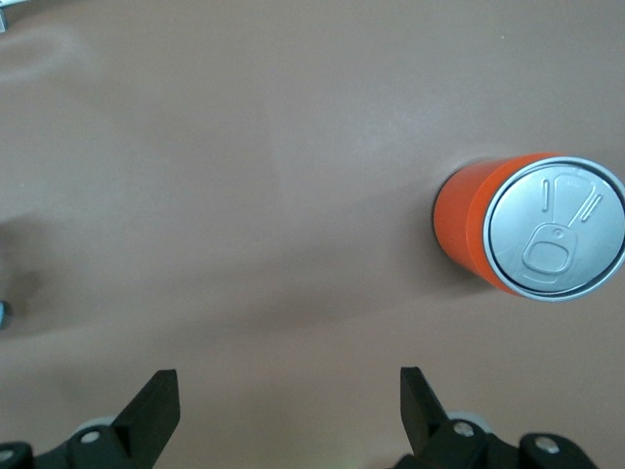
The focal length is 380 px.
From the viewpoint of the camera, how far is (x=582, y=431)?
0.663m

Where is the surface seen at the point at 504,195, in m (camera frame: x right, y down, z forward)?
(0.211, -0.045, 0.420)

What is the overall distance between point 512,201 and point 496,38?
0.318m

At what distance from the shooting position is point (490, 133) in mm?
601

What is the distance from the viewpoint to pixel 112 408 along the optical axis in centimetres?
72.8

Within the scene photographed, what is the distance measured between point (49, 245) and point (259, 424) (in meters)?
0.511

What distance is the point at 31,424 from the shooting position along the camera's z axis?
0.749 m

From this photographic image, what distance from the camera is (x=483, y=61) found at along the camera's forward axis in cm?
58.6

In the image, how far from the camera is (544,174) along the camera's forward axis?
412 mm

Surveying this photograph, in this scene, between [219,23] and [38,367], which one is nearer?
[219,23]

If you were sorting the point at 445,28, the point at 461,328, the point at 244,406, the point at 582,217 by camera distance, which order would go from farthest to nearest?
the point at 244,406, the point at 461,328, the point at 445,28, the point at 582,217

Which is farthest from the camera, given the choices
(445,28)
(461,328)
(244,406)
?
(244,406)

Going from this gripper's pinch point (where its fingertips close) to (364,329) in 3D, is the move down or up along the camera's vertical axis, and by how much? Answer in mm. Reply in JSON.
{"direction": "down", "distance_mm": 105}

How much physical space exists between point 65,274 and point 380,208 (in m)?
0.585

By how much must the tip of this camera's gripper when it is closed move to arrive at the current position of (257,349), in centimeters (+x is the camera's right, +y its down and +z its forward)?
(-9.4, 14.6, 52.3)

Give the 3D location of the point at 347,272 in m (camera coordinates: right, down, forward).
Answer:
(0.055, 0.062, 0.653)

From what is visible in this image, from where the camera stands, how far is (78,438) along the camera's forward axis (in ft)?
0.340

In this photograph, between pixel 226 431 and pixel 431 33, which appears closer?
pixel 431 33

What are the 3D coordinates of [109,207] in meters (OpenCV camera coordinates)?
(-0.365, -0.051, 0.668)

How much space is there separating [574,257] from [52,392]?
911 millimetres

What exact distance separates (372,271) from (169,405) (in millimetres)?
532

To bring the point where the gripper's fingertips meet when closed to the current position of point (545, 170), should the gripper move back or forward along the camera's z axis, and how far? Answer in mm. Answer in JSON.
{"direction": "forward", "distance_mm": 248}

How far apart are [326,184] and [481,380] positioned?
17.35 inches

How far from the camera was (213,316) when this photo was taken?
26.92 inches

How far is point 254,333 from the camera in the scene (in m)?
0.683

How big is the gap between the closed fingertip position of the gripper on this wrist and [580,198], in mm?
405

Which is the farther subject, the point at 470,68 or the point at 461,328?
the point at 461,328
